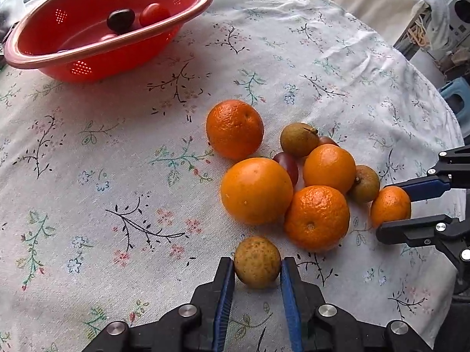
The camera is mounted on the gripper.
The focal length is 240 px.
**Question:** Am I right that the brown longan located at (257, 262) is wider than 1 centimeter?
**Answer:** Yes.

